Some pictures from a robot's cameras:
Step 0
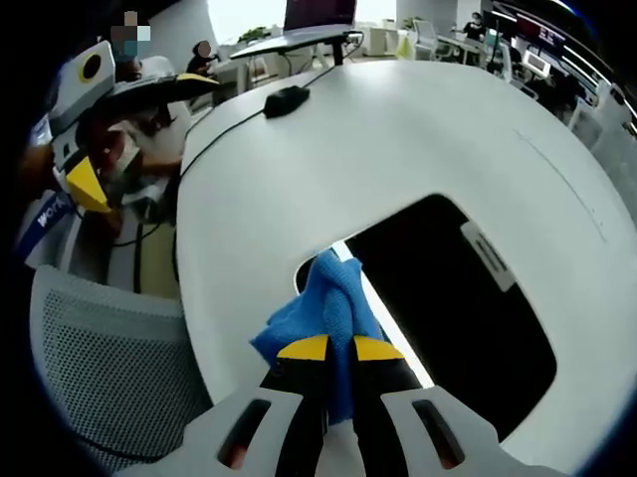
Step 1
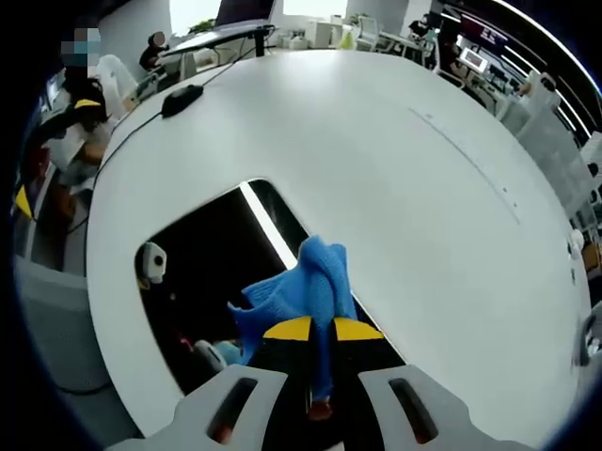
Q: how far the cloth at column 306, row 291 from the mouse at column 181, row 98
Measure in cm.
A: 38.4 cm
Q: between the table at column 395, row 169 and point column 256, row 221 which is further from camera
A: the table at column 395, row 169
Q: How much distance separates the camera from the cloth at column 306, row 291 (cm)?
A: 11.9 cm
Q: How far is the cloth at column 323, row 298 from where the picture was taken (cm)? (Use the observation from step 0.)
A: 12.4 cm
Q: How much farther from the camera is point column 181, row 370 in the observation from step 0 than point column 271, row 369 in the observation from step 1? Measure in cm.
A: 6.6 cm
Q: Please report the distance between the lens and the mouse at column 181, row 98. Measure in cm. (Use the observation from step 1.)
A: 24.2 cm
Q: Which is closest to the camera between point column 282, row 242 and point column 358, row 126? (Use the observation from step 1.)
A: point column 282, row 242
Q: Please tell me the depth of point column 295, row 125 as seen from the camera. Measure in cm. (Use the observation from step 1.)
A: 22.8 cm
